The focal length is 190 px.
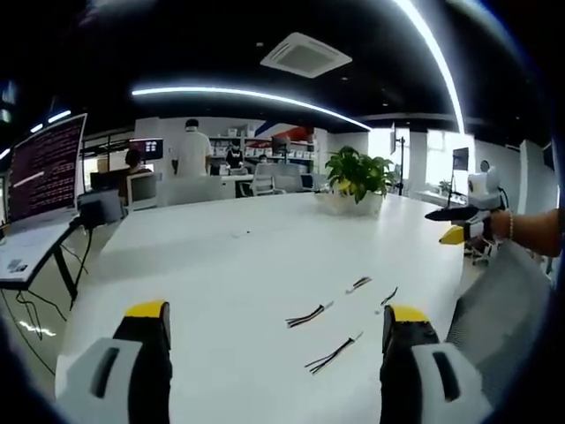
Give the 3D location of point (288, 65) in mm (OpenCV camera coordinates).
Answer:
(129, -2405, 2175)

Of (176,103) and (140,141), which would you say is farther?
(176,103)

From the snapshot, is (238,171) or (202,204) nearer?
(202,204)

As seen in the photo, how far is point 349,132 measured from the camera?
6074 mm

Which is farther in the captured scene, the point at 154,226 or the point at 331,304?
the point at 154,226

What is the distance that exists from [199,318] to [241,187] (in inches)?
120.77

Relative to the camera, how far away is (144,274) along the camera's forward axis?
0.325 meters

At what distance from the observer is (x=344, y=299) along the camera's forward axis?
292mm

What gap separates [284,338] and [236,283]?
156 mm

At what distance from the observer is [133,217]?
73.7 centimetres

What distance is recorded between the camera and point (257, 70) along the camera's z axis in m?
2.715

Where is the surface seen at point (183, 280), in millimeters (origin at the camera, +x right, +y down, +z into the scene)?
(-196, 123, 328)

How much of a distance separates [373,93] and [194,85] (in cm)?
401.9

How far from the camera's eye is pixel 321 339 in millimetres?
212

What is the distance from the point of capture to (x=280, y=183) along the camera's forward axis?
2902 mm

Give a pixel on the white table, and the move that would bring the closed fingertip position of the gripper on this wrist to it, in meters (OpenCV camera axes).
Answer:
(221,265), offset (-0.131, 0.053, 0.276)

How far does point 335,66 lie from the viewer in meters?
2.044

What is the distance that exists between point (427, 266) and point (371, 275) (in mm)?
194
